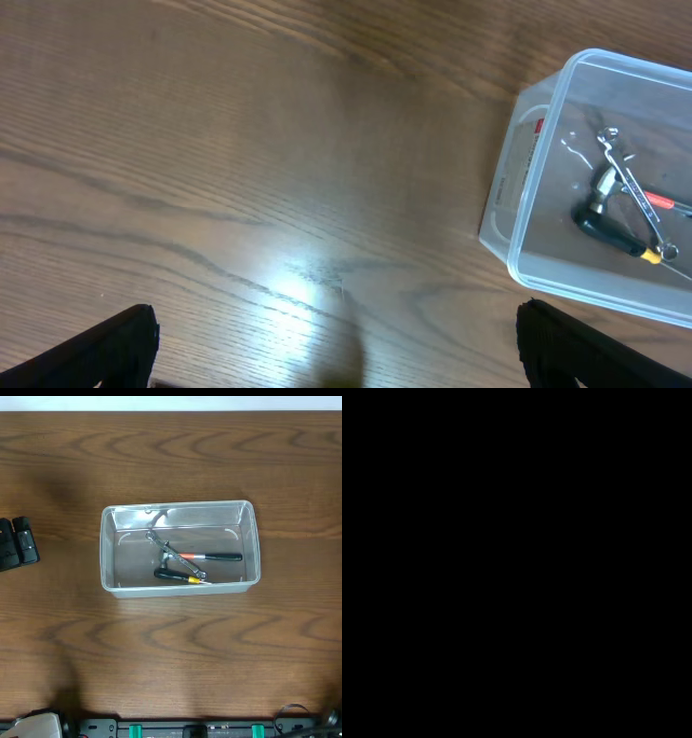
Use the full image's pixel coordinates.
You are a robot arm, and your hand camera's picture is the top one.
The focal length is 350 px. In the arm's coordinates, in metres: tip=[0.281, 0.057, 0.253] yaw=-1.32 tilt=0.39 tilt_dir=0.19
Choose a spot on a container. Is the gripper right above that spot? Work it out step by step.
Container: pixel (519, 205)
Spot straight below the gripper: (340, 211)
Offset right in the image ≈ 0.133 m
Offset up in the image ≈ 0.017 m
Image right, in the arm's axes = (cos(yaw), sin(yaw)) = (cos(-1.32), sin(-1.32)) = (0.248, -0.969)
Image up, in the arm's axes = (-sin(yaw), cos(yaw)) = (0.969, 0.248)
Move = offset right × image right + offset up × image up = 0.133 × (0.248, -0.969) + 0.017 × (0.969, 0.248) = (0.049, -0.125) m
Goal = tip + move = (0.281, 0.057) + (0.049, -0.125) = (0.330, -0.068) m
Distance to move = √(0.049² + (-0.125)²) = 0.134 m
Lined up (within 0.02 m)? 0.134 ≥ 0.02, so no
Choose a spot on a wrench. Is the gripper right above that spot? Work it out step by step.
Wrench: pixel (632, 183)
Spot straight below the gripper: (340, 211)
Offset right in the image ≈ 0.300 m
Offset up in the image ≈ 0.032 m
Image right, in the arm's axes = (cos(yaw), sin(yaw)) = (cos(-1.32), sin(-1.32)) = (0.248, -0.969)
Image up, in the arm's axes = (-sin(yaw), cos(yaw)) = (0.969, 0.248)
Move = offset right × image right + offset up × image up = 0.300 × (0.248, -0.969) + 0.032 × (0.969, 0.248) = (0.105, -0.283) m
Goal = tip + move = (0.281, 0.057) + (0.105, -0.283) = (0.386, -0.226) m
Distance to move = √(0.105² + (-0.283)²) = 0.302 m
Lined up (within 0.02 m)? 0.302 ≥ 0.02, so no
